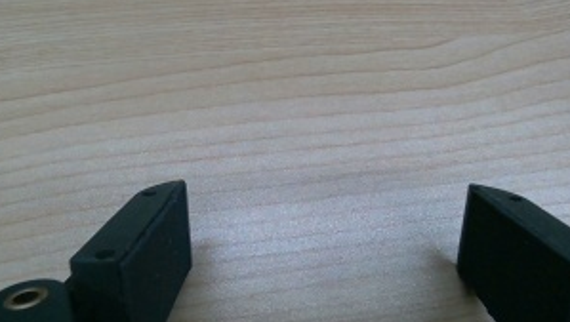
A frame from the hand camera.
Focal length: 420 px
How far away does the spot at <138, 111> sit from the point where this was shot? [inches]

5.3 in.

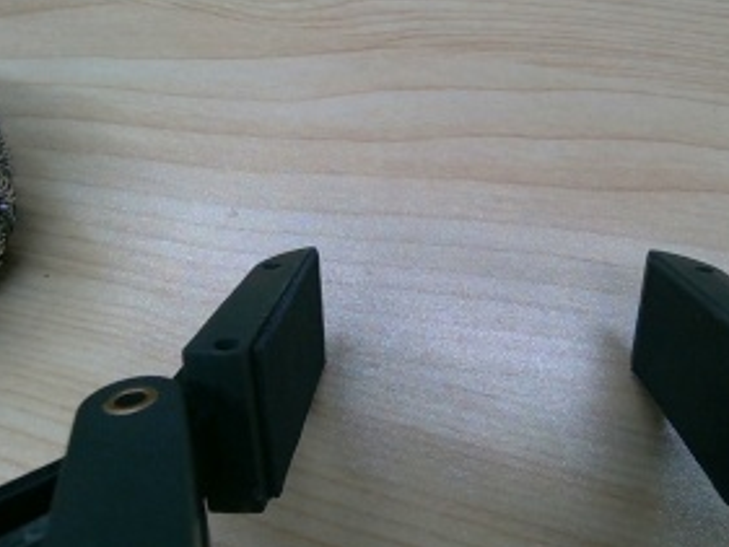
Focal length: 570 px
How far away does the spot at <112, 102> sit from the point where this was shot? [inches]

5.9 in.

